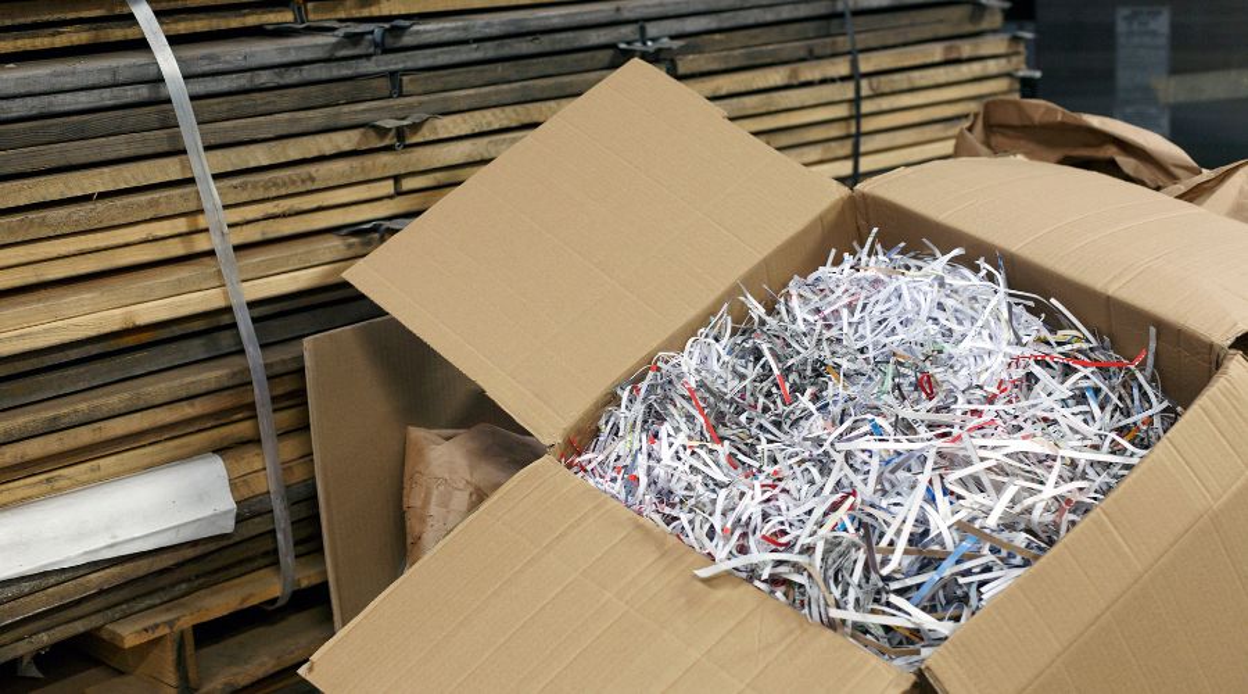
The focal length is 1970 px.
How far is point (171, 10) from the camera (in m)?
2.000
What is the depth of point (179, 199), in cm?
194.5
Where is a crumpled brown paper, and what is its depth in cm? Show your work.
Pixel: (456, 476)
Edges: (405, 519), (510, 432)
Apparent size = √((510 - 405)² + (519 - 432)²) = 136 px
True size ≈ 13.7 cm
Depth = focal length · true size / apparent size = 1970 · 13.7 / 136 = 198.4 cm
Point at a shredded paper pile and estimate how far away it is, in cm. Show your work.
Pixel: (882, 443)
Edges: (574, 468), (1177, 414)
Apparent size = √((1177 - 574)² + (468 - 414)²) = 605 px
True size ≈ 51.2 cm
Depth = focal length · true size / apparent size = 1970 · 51.2 / 605 = 166.7 cm
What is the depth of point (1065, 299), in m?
1.758
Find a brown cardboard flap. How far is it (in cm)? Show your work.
Pixel: (591, 244)
Edges: (420, 336), (770, 149)
Apparent size = √((770 - 420)² + (336 - 149)²) = 397 px
True size ≈ 37.0 cm
Depth = focal length · true size / apparent size = 1970 · 37.0 / 397 = 183.6 cm
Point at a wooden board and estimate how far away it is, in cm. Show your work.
Pixel: (208, 604)
Edges: (100, 637), (322, 565)
Apparent size = √((322 - 100)² + (637 - 565)²) = 233 px
True size ≈ 23.7 cm
Depth = focal length · true size / apparent size = 1970 · 23.7 / 233 = 200.4 cm
